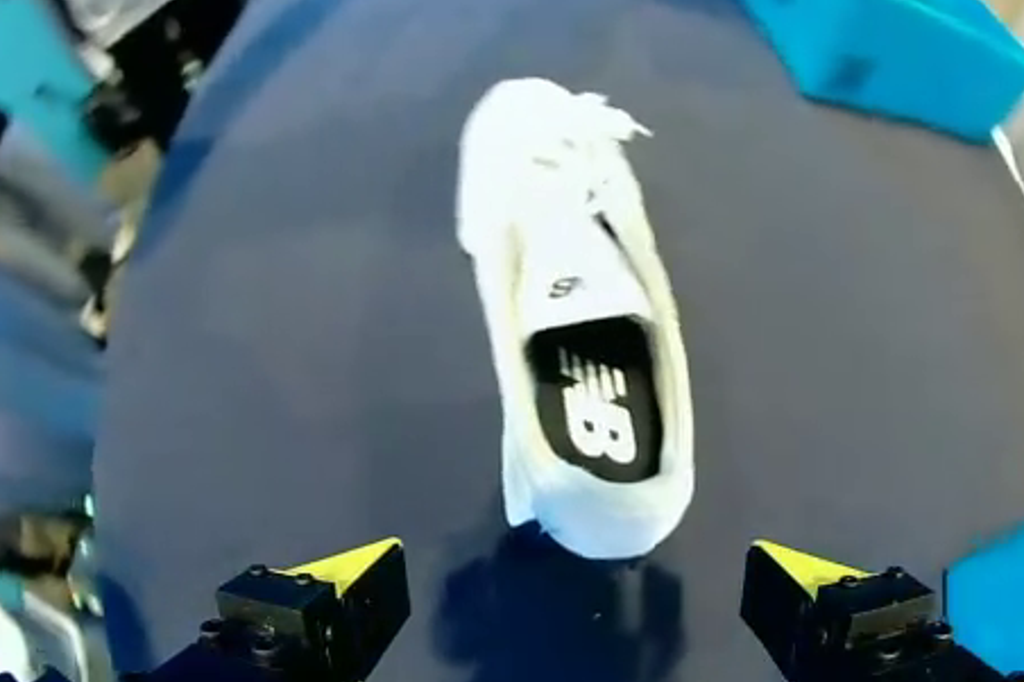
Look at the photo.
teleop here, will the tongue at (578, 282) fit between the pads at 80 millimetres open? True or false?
True.

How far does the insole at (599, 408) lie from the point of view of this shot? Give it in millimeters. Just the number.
228

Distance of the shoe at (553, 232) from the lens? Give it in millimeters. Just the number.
194

